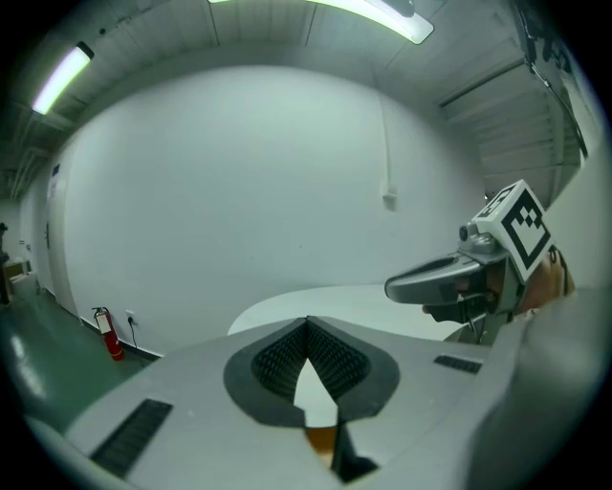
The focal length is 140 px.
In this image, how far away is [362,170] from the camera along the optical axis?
75.9cm

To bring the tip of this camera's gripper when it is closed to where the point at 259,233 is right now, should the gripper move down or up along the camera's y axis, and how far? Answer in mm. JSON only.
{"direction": "up", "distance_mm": 118}

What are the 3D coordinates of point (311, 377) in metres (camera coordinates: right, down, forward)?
(0.013, 0.284, 0.247)

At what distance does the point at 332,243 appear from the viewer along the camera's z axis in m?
0.773

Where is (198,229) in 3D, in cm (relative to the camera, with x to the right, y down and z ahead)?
(-54.5, -8.5, 63.9)

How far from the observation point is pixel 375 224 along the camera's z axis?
2.648ft

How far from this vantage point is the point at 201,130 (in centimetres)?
56.9

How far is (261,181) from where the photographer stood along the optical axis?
673mm

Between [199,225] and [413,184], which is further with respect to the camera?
[413,184]

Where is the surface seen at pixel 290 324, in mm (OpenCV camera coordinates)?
(-11, 56, 95)

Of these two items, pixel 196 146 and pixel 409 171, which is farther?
pixel 409 171

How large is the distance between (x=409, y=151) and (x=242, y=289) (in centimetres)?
142.6

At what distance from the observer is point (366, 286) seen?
80.9cm

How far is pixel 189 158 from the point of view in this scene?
58.1cm

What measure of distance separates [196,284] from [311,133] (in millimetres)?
1042

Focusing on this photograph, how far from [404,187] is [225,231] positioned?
1120 mm

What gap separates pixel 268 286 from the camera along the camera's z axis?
0.733m

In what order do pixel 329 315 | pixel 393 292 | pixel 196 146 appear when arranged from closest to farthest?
pixel 393 292
pixel 329 315
pixel 196 146

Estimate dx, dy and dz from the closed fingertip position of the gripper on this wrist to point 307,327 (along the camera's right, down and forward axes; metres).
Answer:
(-0.006, 0.008, -0.011)

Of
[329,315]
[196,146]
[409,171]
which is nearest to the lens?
[329,315]

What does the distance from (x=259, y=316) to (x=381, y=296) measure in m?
0.591

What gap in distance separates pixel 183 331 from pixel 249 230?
789 millimetres

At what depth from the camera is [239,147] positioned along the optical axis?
0.629m

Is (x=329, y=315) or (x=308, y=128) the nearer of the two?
(x=329, y=315)

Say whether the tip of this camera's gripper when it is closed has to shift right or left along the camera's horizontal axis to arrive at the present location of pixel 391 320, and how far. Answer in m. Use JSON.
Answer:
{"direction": "right", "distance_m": 0.318}

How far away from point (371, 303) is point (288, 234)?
0.519 m

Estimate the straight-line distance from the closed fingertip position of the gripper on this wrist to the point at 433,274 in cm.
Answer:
12.0
